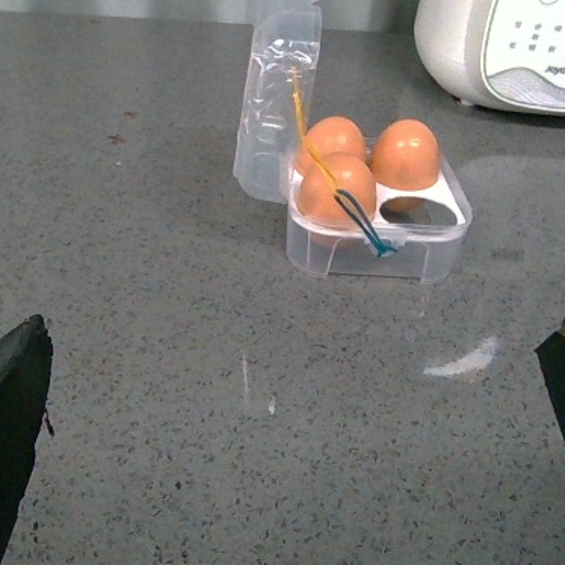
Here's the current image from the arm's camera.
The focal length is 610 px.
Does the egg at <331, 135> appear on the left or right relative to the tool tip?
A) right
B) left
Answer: A
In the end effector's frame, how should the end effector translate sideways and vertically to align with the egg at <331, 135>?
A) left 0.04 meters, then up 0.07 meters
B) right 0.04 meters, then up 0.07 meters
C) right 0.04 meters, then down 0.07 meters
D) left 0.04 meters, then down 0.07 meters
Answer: C
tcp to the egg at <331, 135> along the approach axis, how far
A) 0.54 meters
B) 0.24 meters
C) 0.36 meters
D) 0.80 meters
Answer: B
